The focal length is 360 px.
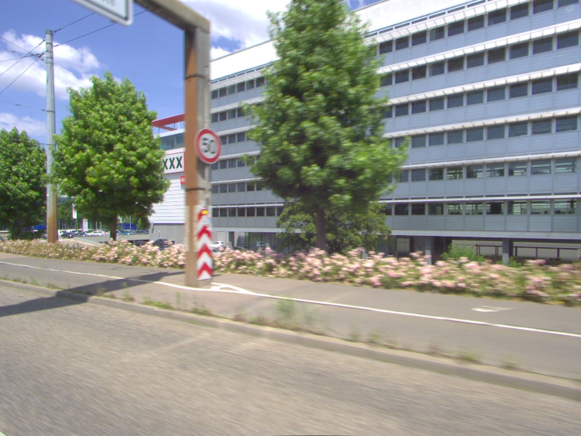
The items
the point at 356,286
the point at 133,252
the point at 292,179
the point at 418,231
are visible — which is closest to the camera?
the point at 356,286

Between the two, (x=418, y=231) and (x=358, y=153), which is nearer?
(x=358, y=153)

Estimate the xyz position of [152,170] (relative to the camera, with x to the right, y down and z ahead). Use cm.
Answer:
(-587, -194, 1576)

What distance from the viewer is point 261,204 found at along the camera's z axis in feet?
156

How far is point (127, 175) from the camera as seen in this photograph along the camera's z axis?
1466cm

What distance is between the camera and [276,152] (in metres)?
9.33

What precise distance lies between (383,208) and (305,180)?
1863 cm

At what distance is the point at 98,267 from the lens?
12.5m

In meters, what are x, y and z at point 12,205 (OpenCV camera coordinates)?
(-17.17, -0.75, 23.31)

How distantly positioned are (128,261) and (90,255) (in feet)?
10.7

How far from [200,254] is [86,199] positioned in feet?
30.4

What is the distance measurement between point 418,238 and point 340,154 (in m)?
40.0

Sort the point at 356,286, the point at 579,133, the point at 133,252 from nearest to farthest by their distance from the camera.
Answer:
the point at 356,286 → the point at 133,252 → the point at 579,133

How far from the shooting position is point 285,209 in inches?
1014

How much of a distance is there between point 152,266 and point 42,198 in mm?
16562

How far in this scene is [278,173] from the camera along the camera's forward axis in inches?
425

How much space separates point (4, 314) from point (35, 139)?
2315cm

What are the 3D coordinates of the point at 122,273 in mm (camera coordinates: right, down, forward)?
(-5022, 1585, 11001)

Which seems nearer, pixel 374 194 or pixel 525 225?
pixel 374 194

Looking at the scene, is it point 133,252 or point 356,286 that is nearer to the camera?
point 356,286

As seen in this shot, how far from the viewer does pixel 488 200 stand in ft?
106

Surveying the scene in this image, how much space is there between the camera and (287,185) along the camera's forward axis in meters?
10.1

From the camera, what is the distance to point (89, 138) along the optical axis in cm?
1483
